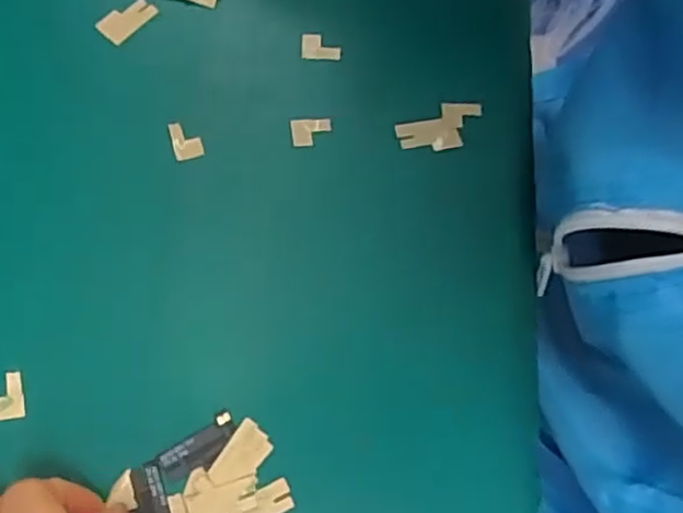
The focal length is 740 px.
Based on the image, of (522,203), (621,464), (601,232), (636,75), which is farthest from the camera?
(522,203)

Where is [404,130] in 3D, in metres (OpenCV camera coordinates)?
(0.026, -0.057, 0.349)

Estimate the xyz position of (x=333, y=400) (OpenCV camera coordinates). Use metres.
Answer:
(-0.007, 0.078, 0.406)

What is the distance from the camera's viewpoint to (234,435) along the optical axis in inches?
11.53

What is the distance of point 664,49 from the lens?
0.299 metres

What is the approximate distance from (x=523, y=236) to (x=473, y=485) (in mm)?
126

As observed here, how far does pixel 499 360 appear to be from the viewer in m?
0.399

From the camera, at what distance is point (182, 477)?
28.3 cm

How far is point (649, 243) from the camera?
256 mm

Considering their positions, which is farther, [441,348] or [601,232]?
[441,348]

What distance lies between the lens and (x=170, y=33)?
0.348 meters

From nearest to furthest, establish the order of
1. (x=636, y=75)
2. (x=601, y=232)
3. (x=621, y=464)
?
(x=601, y=232) → (x=636, y=75) → (x=621, y=464)

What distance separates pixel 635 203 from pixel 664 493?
0.428 feet

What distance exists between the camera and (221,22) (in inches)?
13.84

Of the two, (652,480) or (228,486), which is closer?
(228,486)

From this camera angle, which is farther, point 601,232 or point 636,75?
point 636,75

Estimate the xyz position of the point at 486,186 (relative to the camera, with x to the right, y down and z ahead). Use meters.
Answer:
(0.068, -0.034, 0.387)

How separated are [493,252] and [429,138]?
0.077 metres

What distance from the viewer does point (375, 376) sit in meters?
0.409

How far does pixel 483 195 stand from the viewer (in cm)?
38.8

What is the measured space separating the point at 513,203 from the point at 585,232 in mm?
113

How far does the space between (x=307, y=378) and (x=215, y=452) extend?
0.123 metres
